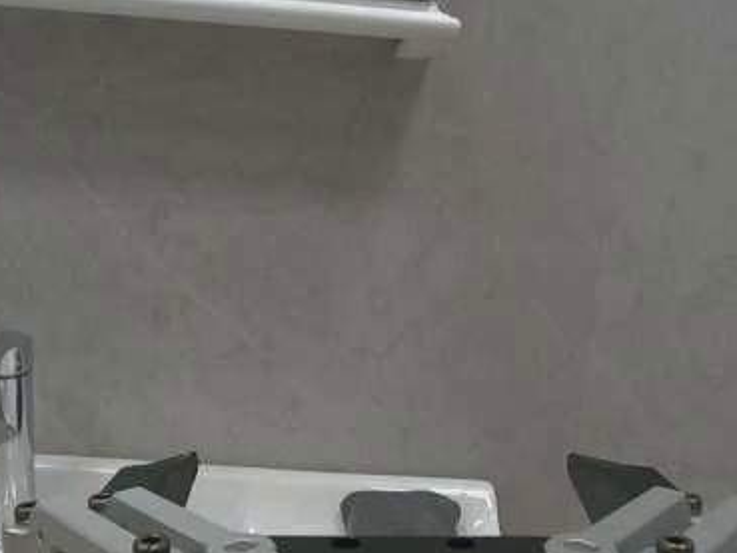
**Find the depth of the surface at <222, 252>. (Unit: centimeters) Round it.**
65

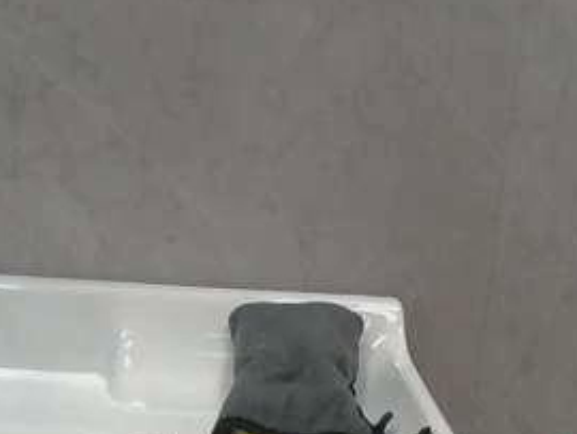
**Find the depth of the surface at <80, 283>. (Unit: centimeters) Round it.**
63

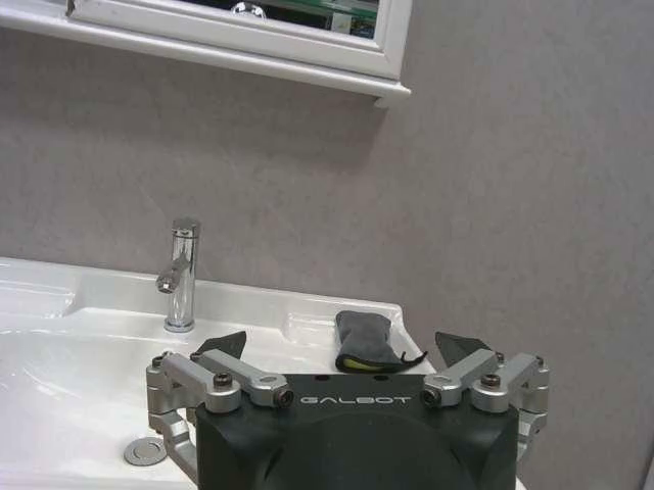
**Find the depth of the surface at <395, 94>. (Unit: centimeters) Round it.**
61

